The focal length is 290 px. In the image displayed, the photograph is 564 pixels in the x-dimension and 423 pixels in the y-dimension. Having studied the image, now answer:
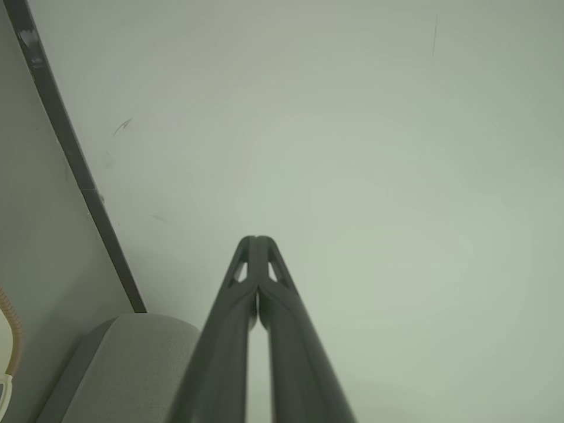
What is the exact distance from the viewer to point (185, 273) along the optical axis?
0.718 m

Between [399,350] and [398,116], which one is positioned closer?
[398,116]

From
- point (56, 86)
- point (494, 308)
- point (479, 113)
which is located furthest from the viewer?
point (494, 308)

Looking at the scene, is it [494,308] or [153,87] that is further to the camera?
[494,308]

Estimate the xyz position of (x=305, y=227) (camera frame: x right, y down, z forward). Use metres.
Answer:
(0.052, 0.035, 0.637)

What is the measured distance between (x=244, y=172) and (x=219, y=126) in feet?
0.339

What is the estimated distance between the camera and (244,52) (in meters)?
0.510

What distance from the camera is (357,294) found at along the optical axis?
28.03 inches

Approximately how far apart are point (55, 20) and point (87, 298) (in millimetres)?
636

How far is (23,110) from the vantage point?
0.595 m

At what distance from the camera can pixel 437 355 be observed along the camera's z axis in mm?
795

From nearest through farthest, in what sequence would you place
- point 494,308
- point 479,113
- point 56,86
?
point 479,113 < point 56,86 < point 494,308

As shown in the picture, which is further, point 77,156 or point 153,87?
point 77,156

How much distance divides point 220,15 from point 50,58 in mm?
409

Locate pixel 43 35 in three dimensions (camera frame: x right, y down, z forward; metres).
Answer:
(-0.504, -0.376, 0.558)

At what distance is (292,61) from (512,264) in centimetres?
63.6

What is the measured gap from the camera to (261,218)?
0.626 meters

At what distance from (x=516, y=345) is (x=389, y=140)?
68.7 centimetres

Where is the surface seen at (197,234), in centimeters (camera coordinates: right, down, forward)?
(-19.8, 5.4, 65.4)

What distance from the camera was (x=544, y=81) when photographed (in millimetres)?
479

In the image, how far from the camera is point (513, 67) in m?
0.474

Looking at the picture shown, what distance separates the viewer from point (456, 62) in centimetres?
47.7

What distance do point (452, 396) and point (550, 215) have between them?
0.638 metres
